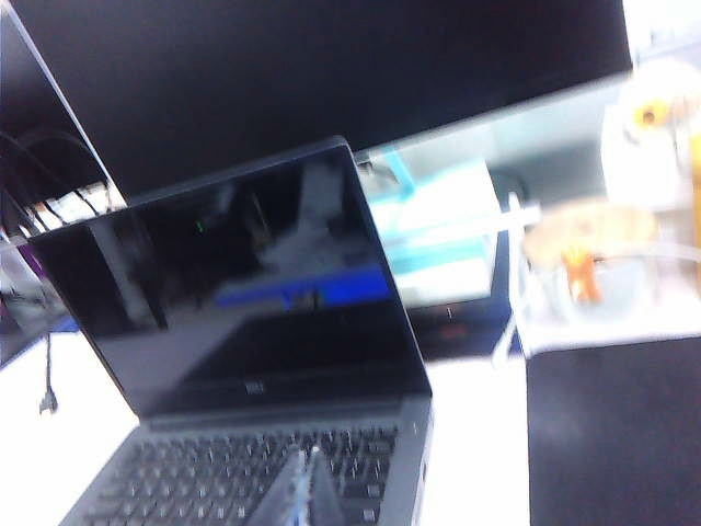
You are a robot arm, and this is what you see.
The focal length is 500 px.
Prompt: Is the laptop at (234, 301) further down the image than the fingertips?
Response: No.

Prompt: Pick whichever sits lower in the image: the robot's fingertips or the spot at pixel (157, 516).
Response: In the image, the spot at pixel (157, 516) appears lower than the robot's fingertips.

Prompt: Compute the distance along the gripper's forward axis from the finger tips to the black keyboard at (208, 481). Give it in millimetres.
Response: 192 millimetres in the pointing direction.

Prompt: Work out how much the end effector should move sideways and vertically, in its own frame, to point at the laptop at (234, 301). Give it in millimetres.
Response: It's 99 millimetres left and 166 millimetres down.

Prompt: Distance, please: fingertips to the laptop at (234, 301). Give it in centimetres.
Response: 33.7 centimetres away.

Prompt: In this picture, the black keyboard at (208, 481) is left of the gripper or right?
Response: Confirmed: left.

